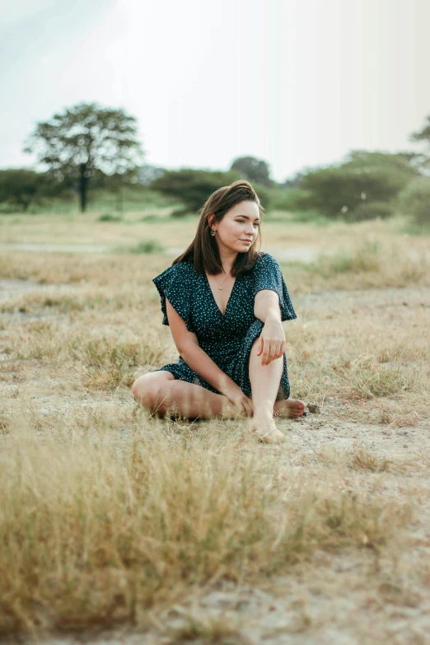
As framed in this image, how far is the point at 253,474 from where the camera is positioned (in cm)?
219

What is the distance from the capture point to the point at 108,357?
4.32m

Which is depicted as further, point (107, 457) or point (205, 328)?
point (205, 328)

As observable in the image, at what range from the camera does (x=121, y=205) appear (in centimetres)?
4394

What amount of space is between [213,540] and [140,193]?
47232 millimetres

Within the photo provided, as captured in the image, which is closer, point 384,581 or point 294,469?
point 384,581

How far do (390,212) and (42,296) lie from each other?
21.3m

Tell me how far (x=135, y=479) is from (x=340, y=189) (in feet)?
86.2

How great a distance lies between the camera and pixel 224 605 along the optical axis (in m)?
1.62

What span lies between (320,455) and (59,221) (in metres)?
27.0

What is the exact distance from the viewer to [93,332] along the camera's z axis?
535cm

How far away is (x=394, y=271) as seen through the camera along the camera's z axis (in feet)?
26.2

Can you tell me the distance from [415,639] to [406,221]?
17902 mm

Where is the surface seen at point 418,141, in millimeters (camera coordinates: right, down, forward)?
(8879, -7924, 28703)

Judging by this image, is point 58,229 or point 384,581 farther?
point 58,229

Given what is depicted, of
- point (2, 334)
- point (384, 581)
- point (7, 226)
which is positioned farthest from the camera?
point (7, 226)

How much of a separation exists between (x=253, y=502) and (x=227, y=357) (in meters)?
1.42

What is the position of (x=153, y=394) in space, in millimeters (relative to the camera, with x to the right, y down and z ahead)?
(-301, 355, 3217)

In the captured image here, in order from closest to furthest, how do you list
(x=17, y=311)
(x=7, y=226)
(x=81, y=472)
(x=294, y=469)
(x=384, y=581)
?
(x=384, y=581) < (x=81, y=472) < (x=294, y=469) < (x=17, y=311) < (x=7, y=226)

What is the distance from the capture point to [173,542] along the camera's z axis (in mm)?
1754

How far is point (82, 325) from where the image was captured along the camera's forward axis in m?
5.60

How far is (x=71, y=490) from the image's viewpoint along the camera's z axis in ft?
6.47

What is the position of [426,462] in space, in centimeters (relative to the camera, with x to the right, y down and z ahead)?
(84, 56, 261)
